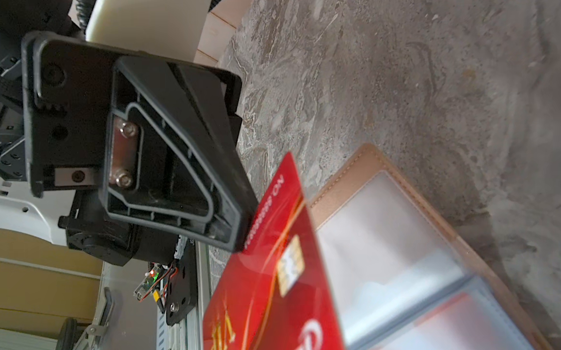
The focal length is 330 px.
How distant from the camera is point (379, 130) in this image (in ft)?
0.749

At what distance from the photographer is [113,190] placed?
13.1 centimetres

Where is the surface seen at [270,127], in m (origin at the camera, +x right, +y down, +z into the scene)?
(-0.013, -0.045, 0.344)

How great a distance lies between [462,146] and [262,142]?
202 mm

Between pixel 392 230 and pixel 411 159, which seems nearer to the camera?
pixel 392 230

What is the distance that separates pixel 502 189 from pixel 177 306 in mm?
337

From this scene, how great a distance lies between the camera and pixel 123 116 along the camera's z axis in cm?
12.2

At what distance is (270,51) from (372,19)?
155mm

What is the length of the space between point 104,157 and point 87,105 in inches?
0.87

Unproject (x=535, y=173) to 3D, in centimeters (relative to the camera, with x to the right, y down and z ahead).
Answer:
(10.6, 0.1, 15.4)

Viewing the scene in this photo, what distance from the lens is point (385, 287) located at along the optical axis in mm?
171

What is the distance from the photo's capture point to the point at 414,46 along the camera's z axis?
229mm

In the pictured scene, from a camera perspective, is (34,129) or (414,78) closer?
(34,129)

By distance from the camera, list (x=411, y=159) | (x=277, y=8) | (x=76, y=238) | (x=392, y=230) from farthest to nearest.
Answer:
(x=277, y=8) > (x=76, y=238) > (x=411, y=159) > (x=392, y=230)

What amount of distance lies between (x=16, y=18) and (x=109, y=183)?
10.0cm

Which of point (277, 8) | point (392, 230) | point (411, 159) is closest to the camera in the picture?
point (392, 230)

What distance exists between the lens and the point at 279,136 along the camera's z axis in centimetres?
32.5

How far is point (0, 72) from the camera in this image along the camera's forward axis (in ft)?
0.544

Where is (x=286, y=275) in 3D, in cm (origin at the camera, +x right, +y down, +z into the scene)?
(0.1, 2.1, 7.0)

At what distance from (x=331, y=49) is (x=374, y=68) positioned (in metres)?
0.063

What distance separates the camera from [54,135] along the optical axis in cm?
12.6

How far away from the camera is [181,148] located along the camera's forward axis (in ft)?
0.362

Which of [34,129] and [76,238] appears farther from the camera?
[76,238]
